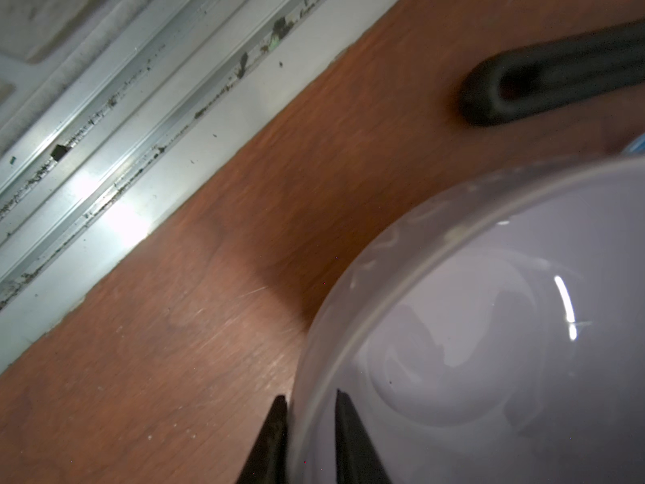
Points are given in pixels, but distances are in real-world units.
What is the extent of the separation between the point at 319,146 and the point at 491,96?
64mm

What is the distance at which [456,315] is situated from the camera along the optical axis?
116 millimetres

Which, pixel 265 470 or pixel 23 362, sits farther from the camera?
pixel 23 362

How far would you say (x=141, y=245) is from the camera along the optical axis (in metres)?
0.11

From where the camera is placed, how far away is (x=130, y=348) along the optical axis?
0.12 metres

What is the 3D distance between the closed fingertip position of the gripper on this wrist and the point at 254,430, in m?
0.06

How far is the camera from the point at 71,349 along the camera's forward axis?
0.385 ft

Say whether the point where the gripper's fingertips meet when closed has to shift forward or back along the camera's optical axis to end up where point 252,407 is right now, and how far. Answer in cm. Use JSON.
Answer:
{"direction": "forward", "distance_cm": 3.9}

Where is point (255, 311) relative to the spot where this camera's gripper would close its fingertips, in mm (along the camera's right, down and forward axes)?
(-27, -24, 30)

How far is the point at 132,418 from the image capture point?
0.13 m

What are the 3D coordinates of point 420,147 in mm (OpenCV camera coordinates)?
(41, -36, 116)

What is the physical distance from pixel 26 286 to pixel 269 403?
0.13 metres

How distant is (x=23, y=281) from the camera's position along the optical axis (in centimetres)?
12.3

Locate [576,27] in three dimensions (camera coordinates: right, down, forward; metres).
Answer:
(0.099, -0.078, 0.112)

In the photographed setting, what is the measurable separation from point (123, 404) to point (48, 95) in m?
0.14

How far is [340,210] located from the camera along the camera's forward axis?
0.12 m

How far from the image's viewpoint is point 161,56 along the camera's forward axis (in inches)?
4.66

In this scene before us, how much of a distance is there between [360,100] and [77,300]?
0.15 meters

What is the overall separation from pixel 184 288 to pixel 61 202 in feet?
0.23

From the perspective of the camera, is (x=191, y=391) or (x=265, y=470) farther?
(x=191, y=391)

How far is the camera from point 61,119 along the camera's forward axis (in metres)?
0.12

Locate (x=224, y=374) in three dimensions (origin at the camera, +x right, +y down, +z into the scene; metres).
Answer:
(-0.047, 0.059, 0.126)

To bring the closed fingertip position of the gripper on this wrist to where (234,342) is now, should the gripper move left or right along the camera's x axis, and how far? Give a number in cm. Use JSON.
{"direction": "left", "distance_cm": 3.7}

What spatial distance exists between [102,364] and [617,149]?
0.25m
